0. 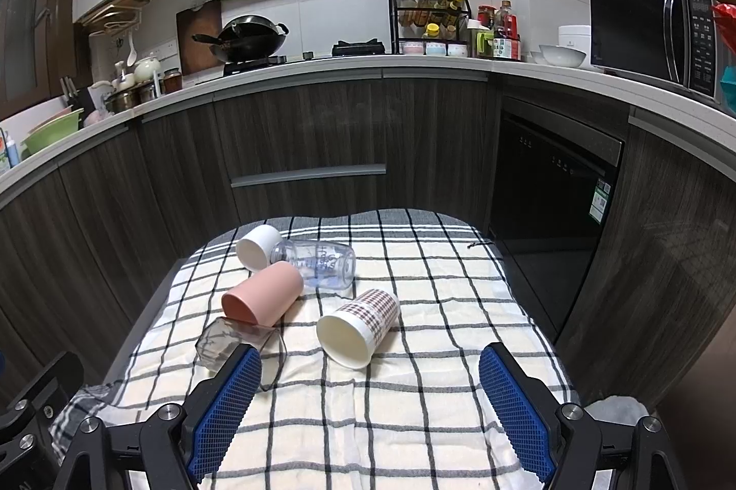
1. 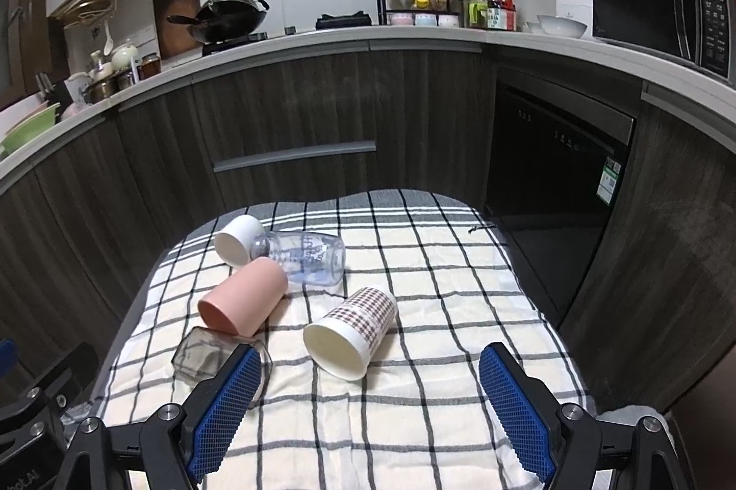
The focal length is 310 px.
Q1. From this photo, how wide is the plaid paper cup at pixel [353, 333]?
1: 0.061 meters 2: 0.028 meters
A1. 1: 0.061 meters

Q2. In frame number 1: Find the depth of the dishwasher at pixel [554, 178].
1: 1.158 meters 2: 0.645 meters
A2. 2: 0.645 meters

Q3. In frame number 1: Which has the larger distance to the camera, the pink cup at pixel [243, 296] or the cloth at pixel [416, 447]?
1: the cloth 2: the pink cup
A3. 2: the pink cup

